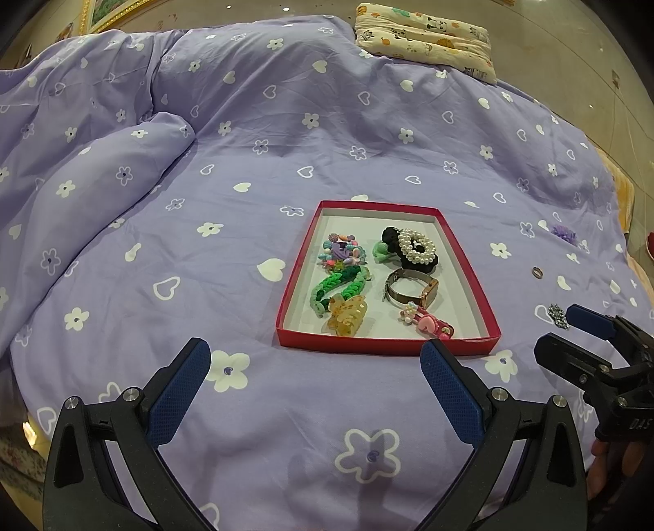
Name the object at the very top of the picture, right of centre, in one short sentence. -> It is a folded, cream-coloured patterned cloth or pillow.
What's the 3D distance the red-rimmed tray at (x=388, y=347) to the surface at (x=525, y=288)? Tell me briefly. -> Roughly 25.5 cm.
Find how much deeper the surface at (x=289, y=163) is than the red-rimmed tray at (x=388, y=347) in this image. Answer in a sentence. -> The surface at (x=289, y=163) is 34.8 cm farther back.
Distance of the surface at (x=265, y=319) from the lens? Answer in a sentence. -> The depth is 25.1 cm.
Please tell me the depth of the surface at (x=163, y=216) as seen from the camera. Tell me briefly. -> Looks like 41.1 cm.
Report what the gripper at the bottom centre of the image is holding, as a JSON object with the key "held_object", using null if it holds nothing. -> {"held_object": null}
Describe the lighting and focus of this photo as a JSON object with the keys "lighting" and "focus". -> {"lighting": "bright and fairly even", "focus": "mostly sharp"}
